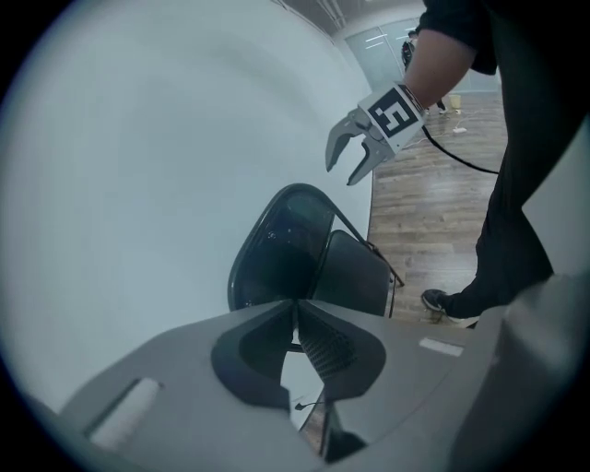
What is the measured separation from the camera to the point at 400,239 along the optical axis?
0.918 m

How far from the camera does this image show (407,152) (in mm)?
1333

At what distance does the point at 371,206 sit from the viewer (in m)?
1.237

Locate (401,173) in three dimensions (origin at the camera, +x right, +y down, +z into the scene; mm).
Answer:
(1177, -648, 1234)

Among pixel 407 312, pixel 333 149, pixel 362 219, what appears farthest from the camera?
pixel 362 219

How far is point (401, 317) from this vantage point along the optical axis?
643mm

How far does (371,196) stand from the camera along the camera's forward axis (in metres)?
1.293

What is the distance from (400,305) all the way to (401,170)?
1411 millimetres

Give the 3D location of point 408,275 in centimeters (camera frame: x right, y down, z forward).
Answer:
(76.5, 28.2, 75.1)

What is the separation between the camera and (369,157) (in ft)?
0.714

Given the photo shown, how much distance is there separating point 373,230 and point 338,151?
40.79 inches

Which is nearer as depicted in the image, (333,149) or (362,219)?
(333,149)

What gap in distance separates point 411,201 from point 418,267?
2.050 ft

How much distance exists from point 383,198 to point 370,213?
0.729ft

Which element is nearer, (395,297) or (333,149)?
(333,149)

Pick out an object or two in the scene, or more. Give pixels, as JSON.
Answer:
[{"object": "backrest", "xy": [284, 242]}]

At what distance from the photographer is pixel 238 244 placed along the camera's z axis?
285 mm

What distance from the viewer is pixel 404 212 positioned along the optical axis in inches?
39.58
